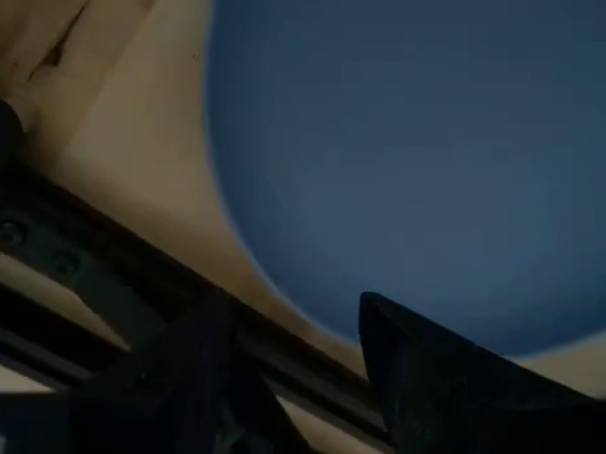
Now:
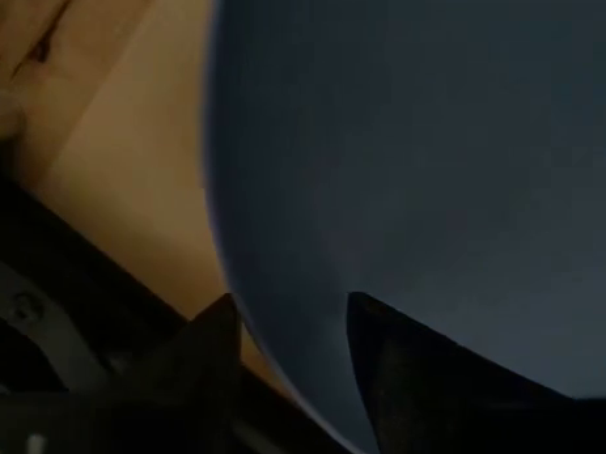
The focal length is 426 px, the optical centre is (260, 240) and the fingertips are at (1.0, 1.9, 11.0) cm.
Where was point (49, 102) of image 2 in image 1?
[59, 100]
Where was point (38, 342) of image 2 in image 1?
[77, 291]
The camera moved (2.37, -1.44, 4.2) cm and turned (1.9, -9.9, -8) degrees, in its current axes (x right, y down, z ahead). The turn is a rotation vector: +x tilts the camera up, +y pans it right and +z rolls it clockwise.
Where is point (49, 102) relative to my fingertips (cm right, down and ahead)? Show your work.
In image 1: (59, 100)
Lens distortion: small
Corrected for the turn = (59, 100) rotated by (-1.9, 9.9, 8) degrees = (163, 103)
Shift in x = 163 - 49 = 114 px
Pixels from centre = 163 - 260 = -97 px
Depth = (focal length × move right - pixels from centre × move ahead) / shift = (426 × 2.37 - (-97) × 4.2) / 114 = (1009.62 - (-407.4)) / 114 = 1417.02 / 114 = 12.4 cm
Right of the camera = (x - centre x) × depth / focal length = (49 - 260) × 12.4 / 426 = -6.1 cm
Down from the camera = (y - centre y) × depth / focal length = (102 - 240) × 12.4 / 426 = -4.0 cm
Offset = (right, down, depth) - fingertips = (-6.1, -4.0, 12.4) - (1.0, 1.9, 11.0) = (-7.1, -5.9, 1.4) cm
Between the fingers? no
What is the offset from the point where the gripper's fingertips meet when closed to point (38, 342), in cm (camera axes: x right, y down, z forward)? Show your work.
In image 1: (77, 291)
Lens distortion: small
Corrected for the turn = (77, 291) rotated by (-1.9, 9.9, 8) degrees = (152, 282)
Shift in x = 152 - 38 = 114 px
Pixels from centre = 152 - 260 = -108 px
Depth = (focal length × move right - pixels from centre × move ahead) / shift = (426 × 2.37 - (-108) × 4.2) / 114 = (1009.62 - (-453.6)) / 114 = 1463.22 / 114 = 12.8 cm
Right of the camera = (x - centre x) × depth / focal length = (38 - 260) × 12.8 / 426 = -6.7 cm
Down from the camera = (y - centre y) × depth / focal length = (342 - 240) × 12.8 / 426 = 3.1 cm
Offset = (right, down, depth) - fingertips = (-6.7, 3.1, 12.8) - (1.0, 1.9, 11.0) = (-7.7, 1.2, 1.8) cm
Between the fingers? no
